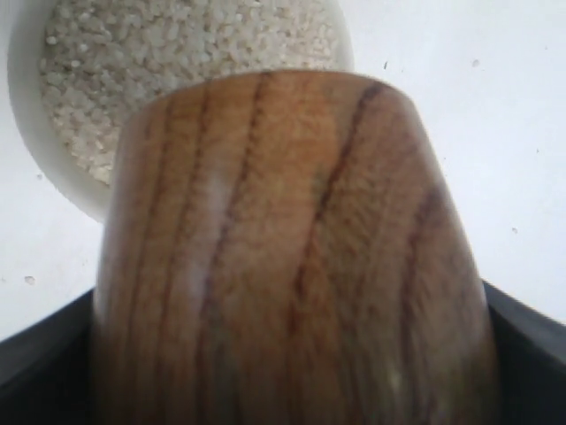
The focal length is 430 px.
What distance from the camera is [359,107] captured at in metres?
0.081

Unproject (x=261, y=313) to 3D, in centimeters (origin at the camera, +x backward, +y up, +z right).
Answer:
(-6.5, -1.8, -0.3)

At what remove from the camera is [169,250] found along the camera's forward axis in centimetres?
7.1

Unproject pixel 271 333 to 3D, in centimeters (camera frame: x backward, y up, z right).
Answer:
(-6.4, -2.0, -0.2)

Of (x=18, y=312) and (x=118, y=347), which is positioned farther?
(x=18, y=312)

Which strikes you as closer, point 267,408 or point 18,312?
point 267,408

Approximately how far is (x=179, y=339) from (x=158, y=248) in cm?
1.5

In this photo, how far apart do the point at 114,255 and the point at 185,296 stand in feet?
0.060

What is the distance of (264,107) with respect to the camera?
0.249 ft

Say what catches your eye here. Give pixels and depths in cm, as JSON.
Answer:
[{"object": "bowl", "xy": [27, 107], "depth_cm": 14.4}, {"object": "cup", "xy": [292, 247], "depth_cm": 6.8}]

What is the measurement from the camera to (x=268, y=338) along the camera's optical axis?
0.064m

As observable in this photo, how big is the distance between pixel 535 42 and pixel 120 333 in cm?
27.5

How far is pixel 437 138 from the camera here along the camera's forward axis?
0.250 metres

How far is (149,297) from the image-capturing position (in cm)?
7.0

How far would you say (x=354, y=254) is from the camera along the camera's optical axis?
0.070 m

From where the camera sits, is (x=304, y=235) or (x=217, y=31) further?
(x=217, y=31)

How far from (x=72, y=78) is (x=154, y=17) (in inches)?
1.35

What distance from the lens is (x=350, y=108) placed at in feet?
0.262
